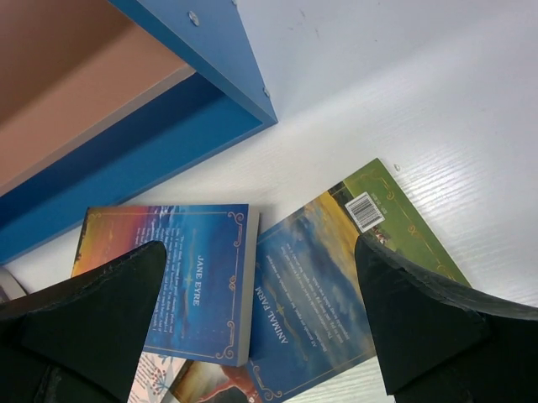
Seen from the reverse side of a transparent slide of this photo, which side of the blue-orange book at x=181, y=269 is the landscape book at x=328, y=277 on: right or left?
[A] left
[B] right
A
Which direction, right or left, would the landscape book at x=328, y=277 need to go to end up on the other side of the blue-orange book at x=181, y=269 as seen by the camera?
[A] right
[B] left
B
